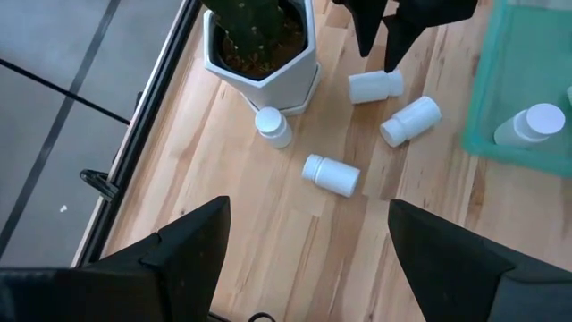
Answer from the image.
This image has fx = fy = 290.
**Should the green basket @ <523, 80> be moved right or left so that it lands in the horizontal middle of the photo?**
left

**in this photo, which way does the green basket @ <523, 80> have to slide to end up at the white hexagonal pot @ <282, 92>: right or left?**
left

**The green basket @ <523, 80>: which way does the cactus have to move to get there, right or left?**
right

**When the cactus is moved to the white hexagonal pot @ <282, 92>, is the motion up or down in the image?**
down

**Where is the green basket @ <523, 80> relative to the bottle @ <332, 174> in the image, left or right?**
right

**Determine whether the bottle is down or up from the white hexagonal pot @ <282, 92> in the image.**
down

